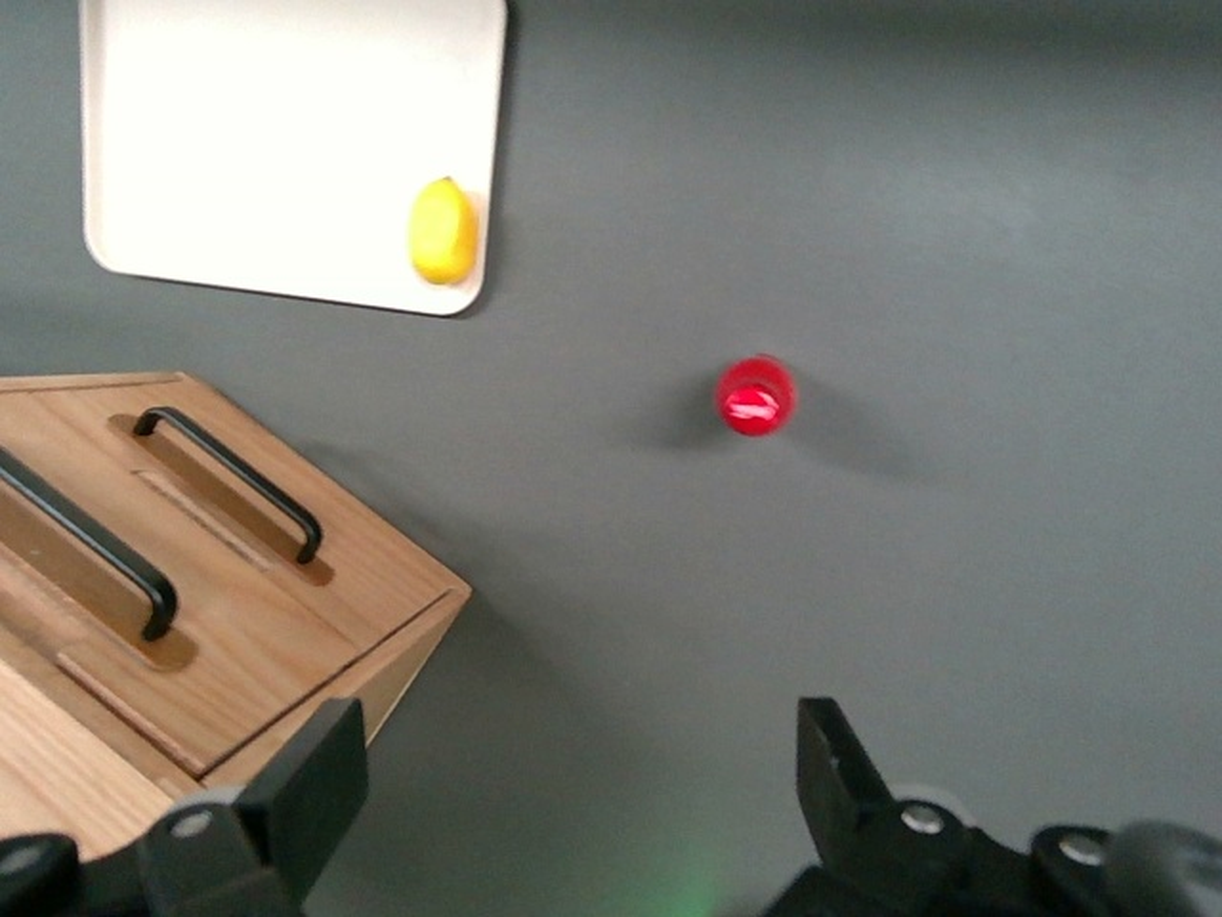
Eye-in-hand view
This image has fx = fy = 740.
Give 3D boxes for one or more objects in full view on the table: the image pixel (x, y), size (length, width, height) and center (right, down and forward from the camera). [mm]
1. red cylindrical object: [755, 396]; [47, 38, 186]; [99, -49, 503] mm

